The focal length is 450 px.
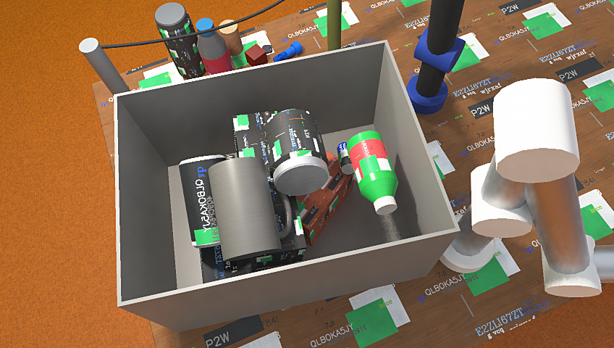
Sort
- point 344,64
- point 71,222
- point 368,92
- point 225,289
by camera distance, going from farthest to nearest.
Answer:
point 71,222 → point 368,92 → point 344,64 → point 225,289

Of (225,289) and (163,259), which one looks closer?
(225,289)

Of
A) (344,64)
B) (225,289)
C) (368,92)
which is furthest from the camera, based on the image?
(368,92)

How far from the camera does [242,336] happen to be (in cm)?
69.3

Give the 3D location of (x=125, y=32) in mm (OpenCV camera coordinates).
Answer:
(-750, -585, 1857)

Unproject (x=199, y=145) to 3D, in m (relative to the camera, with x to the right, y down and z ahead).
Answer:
(-0.189, -0.050, 0.788)

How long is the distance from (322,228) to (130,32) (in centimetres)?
149.8

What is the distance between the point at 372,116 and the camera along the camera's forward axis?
822 mm

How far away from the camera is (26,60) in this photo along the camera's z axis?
5.962 ft

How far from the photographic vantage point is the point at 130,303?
1.655ft

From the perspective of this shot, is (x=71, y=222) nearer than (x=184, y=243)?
No

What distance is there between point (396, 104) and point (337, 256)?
0.864 ft

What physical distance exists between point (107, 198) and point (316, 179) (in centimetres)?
116.1

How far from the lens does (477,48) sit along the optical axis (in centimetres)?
91.6

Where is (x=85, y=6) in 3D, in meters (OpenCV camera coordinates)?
(-0.957, -0.720, 1.936)

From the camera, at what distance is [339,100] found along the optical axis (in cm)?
75.7

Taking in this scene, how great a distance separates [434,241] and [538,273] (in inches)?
11.25

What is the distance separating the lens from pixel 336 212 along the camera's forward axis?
771mm

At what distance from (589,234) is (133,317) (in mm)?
1196

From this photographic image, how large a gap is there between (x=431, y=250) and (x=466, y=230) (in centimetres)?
8.5

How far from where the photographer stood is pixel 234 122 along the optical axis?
26.52 inches

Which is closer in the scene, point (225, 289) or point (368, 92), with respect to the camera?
point (225, 289)

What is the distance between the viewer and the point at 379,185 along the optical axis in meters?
0.615
